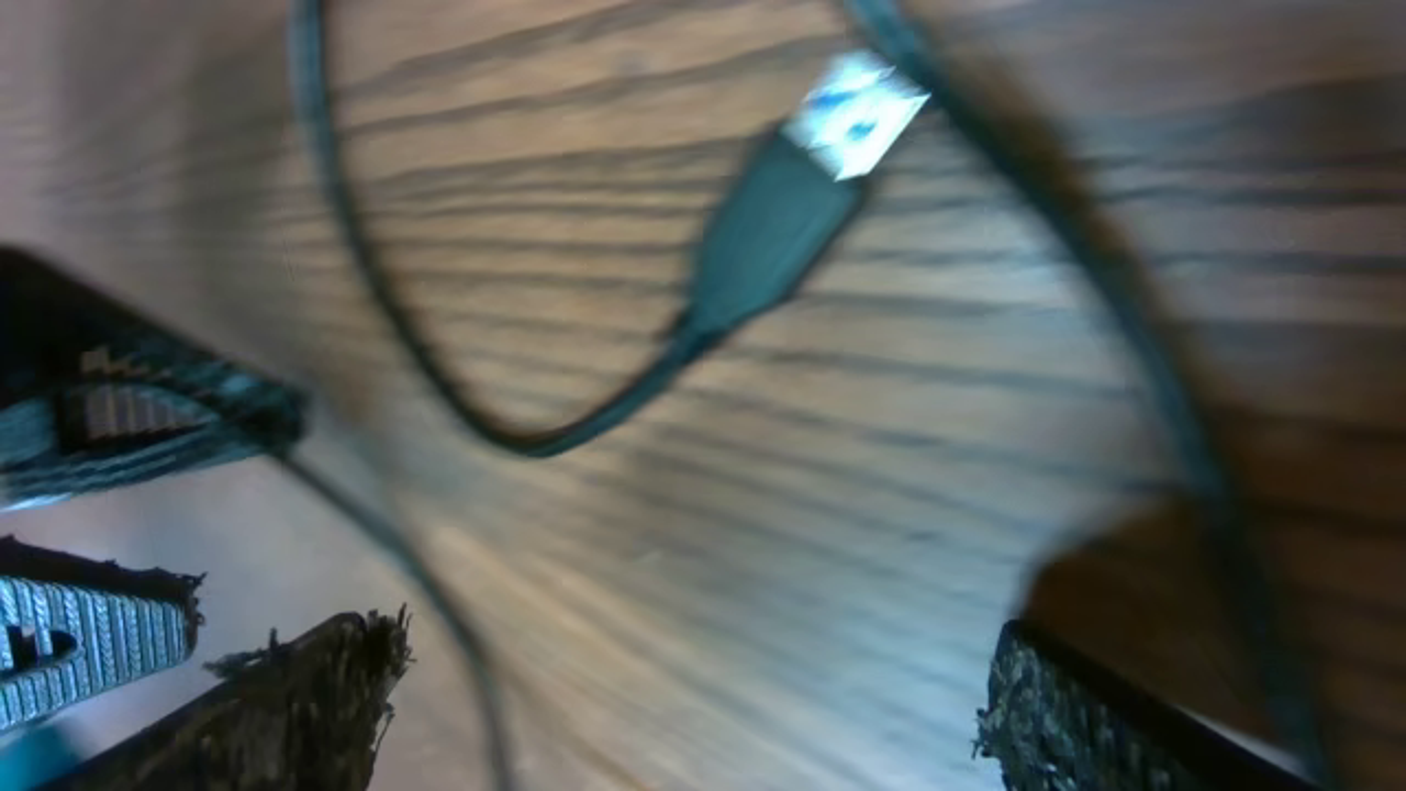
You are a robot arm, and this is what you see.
- the small connector located at (x=862, y=106) grasp width: 13 mm.
- camera-to-small connector located at (x=862, y=106) distance: 93 mm.
